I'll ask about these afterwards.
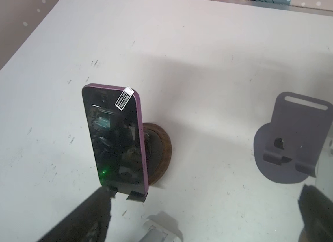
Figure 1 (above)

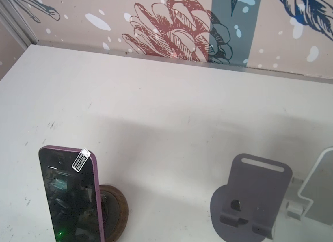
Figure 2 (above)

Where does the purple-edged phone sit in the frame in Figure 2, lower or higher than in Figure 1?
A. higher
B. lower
B.
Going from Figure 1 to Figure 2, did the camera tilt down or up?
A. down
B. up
B.
